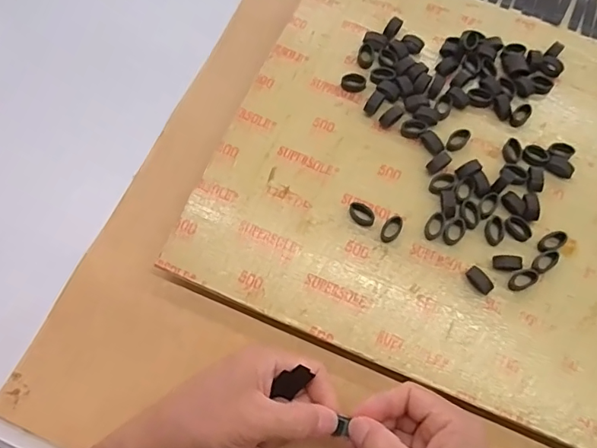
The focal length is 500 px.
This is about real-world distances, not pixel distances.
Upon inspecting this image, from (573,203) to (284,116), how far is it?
0.251 m

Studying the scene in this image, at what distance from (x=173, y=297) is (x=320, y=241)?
4.99 inches

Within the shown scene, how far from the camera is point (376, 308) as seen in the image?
373mm

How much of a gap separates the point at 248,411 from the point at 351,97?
0.895 ft

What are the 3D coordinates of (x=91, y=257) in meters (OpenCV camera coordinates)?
(-0.167, 0.027, 0.413)

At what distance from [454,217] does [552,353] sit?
12.3 centimetres

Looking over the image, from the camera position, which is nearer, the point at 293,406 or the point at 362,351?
the point at 293,406

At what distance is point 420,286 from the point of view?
0.378m

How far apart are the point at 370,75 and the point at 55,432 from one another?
0.377m

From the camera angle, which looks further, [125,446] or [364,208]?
[364,208]

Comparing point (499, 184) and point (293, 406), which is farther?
point (499, 184)

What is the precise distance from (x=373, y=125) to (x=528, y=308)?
0.194 metres

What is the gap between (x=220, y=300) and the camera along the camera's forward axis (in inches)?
15.31

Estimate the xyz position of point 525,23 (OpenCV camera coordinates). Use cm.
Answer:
(21.6, -19.0, 45.8)

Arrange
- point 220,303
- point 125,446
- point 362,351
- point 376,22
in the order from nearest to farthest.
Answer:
point 125,446 < point 362,351 < point 220,303 < point 376,22

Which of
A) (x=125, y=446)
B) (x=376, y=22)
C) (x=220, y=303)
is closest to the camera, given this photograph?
(x=125, y=446)

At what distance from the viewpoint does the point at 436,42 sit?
17.66 inches

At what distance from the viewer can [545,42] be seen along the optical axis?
44.4cm

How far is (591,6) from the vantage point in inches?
18.36

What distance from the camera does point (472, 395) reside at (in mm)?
350

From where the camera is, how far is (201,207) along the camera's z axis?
0.403 metres

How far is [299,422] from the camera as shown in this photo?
0.985 feet

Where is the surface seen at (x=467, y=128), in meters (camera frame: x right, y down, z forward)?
(0.144, -0.082, 0.414)
